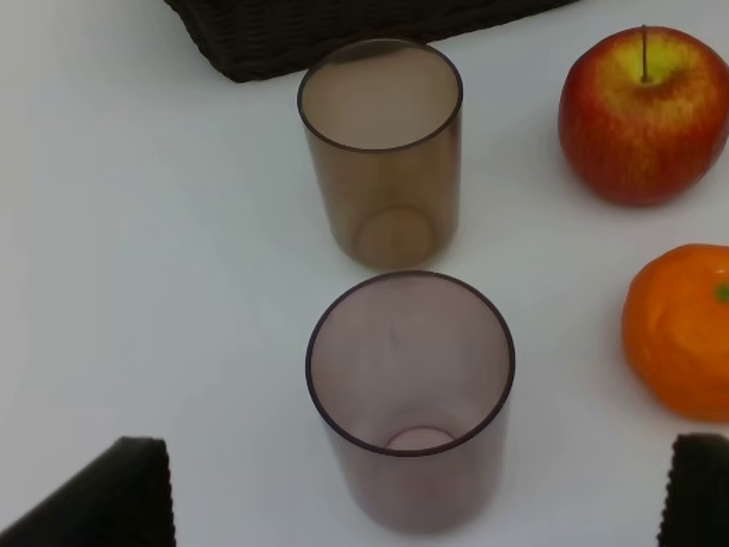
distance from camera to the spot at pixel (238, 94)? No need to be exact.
Around 0.51 m
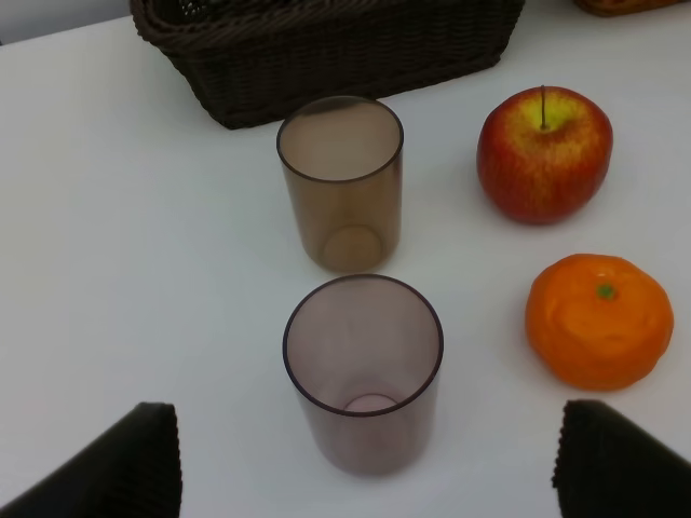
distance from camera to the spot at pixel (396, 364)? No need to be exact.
Around 0.36 m
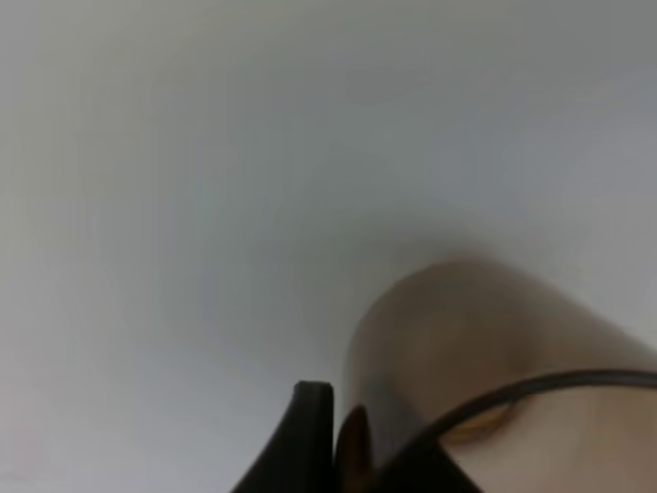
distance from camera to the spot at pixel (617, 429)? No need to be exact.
Around 0.18 m
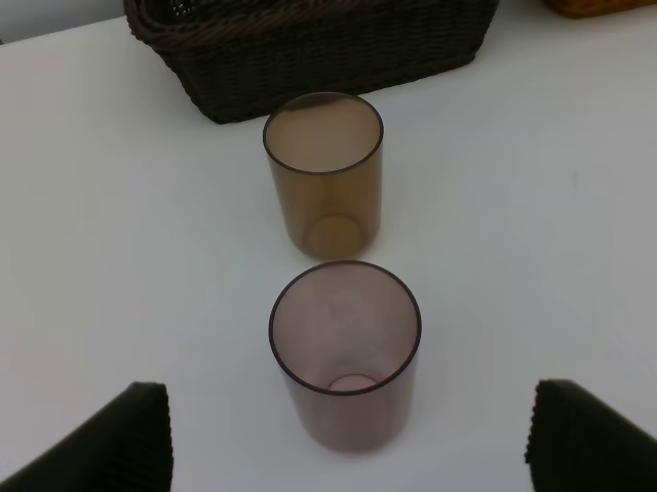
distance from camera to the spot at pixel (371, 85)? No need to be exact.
Around 0.52 m
